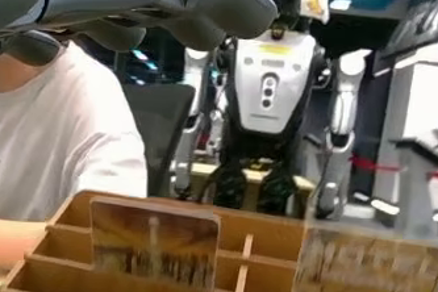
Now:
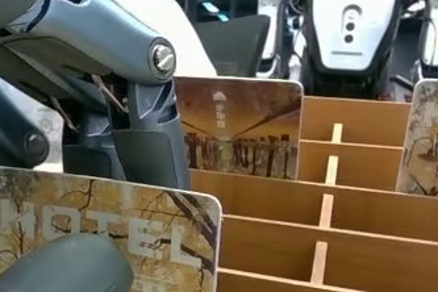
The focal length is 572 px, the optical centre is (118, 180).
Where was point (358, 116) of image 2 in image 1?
[263, 232]
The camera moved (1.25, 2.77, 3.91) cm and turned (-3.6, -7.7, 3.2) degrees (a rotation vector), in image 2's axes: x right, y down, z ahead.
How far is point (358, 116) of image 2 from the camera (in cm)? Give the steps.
Same point in image 1: (263, 232)
Lens distortion: small
Corrected for the turn = (263, 232) rotated by (3.6, 7.7, -3.2) degrees = (349, 187)
Shift in y = 187 - 116 = 71 px
Pixels from centre = 187 - 180 = 7 px
Depth = (focal length × move down - pixels from centre × move ahead) / shift = (572 × 2.77 - 7 × 3.91) / 71 = (1584.44 - 27.37) / 71 = 1557.07 / 71 = 21.9 cm
